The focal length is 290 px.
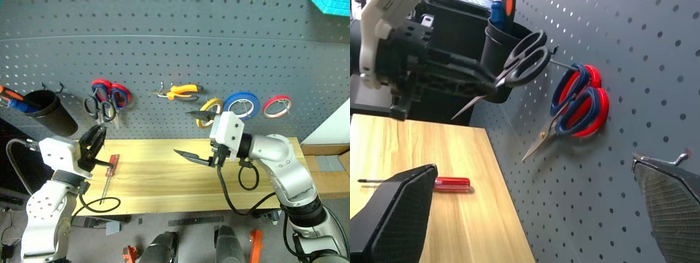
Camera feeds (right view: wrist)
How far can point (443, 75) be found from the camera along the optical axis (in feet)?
0.97

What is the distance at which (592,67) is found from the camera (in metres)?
0.35

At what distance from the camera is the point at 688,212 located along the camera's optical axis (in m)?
0.08

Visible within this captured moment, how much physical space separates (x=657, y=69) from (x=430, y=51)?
8.63 inches

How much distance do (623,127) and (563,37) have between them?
185 mm

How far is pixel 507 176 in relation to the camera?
541 millimetres

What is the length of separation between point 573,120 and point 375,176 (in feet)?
1.10

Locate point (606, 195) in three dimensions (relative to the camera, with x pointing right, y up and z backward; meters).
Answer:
(0.087, -0.069, -0.309)

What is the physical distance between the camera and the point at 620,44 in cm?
31.8

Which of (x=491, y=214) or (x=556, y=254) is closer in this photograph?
(x=556, y=254)

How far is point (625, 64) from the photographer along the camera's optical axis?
0.31 m

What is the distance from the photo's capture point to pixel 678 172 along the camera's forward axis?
0.09 metres

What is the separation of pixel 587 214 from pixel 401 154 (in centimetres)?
35.7

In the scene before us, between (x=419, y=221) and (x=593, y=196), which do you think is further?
(x=593, y=196)

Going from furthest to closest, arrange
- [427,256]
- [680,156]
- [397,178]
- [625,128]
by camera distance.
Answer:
[427,256] → [625,128] → [680,156] → [397,178]

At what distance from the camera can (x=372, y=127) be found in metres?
0.55

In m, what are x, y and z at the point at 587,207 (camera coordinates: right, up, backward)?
(0.072, -0.090, -0.335)

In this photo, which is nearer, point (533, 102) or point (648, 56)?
point (648, 56)

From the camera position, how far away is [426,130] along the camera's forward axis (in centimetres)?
59.5

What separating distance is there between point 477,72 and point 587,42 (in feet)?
0.49

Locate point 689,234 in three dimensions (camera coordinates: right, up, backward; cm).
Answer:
(4.3, -2.7, -7.5)

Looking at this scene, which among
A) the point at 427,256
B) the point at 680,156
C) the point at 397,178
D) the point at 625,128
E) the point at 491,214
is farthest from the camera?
the point at 491,214
